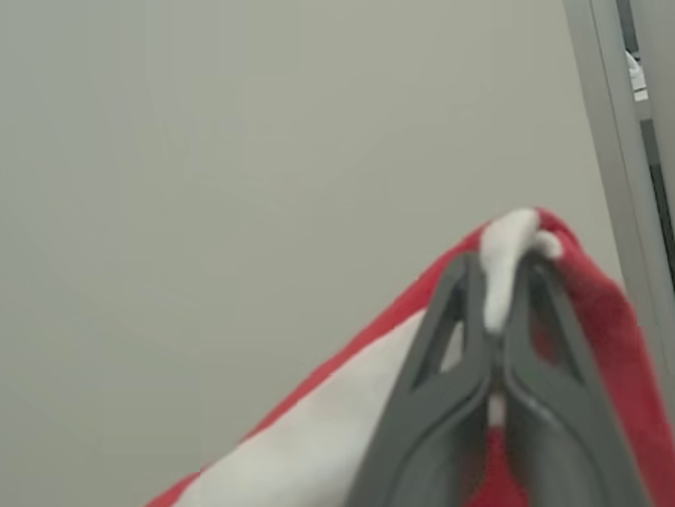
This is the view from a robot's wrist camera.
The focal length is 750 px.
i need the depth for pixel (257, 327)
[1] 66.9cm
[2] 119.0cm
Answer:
[1]
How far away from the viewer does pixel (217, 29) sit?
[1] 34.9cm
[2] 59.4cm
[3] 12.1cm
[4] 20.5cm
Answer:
[2]
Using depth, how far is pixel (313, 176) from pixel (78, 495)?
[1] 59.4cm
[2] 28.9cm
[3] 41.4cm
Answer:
[3]
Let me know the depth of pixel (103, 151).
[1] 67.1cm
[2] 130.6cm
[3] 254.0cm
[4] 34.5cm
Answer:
[1]
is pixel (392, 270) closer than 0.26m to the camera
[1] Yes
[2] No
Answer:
[2]
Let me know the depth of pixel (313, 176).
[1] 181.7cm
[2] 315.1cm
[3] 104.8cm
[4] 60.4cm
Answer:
[4]
